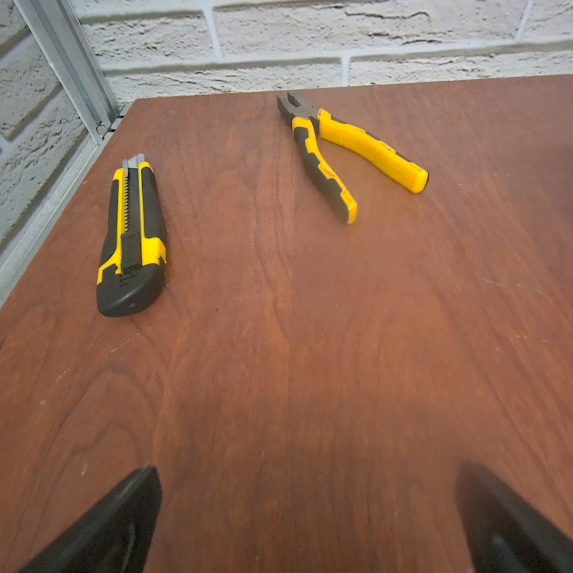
The gripper, to aim squarely at the yellow pliers, must move in the image up.
Measured along the approach axis, the fingertips are short of the yellow pliers by 258 mm.
